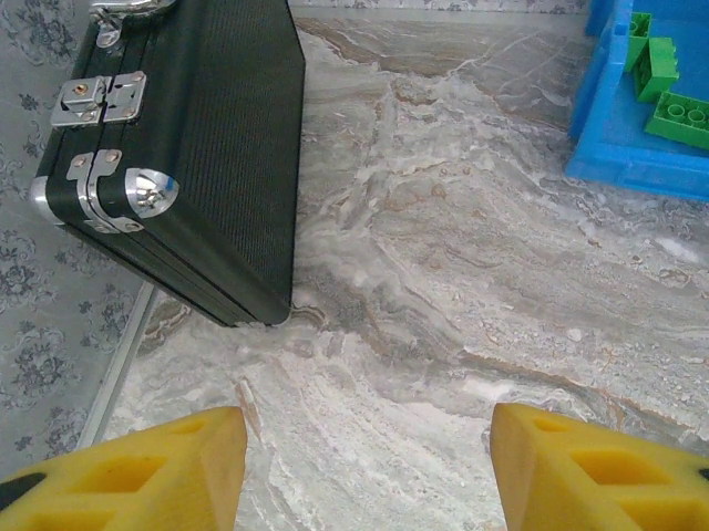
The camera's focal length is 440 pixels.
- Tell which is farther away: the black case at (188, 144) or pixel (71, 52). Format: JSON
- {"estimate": "pixel (71, 52)"}
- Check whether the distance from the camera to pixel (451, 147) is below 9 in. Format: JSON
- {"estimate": false}
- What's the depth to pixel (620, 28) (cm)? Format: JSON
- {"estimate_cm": 30.7}
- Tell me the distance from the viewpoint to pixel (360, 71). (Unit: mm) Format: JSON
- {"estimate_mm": 473}
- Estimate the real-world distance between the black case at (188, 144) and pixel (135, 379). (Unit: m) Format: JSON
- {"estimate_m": 0.255}
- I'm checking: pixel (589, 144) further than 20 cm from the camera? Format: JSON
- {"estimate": true}
